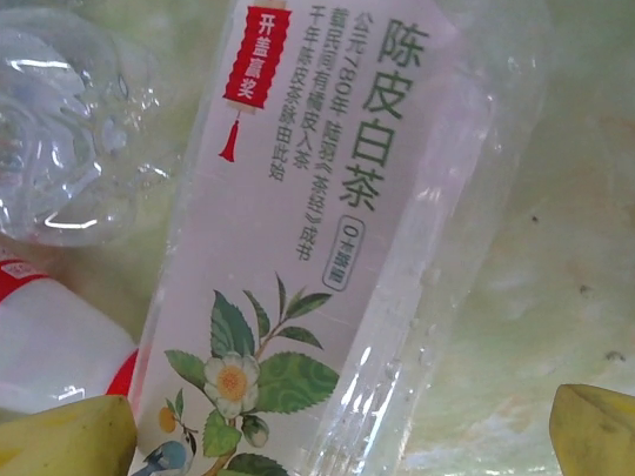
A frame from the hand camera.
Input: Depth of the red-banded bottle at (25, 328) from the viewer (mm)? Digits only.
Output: 143
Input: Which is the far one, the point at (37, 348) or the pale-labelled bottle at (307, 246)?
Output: point at (37, 348)
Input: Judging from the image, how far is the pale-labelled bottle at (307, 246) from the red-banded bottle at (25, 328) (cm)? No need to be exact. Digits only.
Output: 11
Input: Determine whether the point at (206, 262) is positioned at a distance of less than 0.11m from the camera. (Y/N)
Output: Y.
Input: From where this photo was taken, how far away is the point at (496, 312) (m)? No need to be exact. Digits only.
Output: 0.13
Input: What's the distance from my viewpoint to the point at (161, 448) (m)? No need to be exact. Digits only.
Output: 0.09
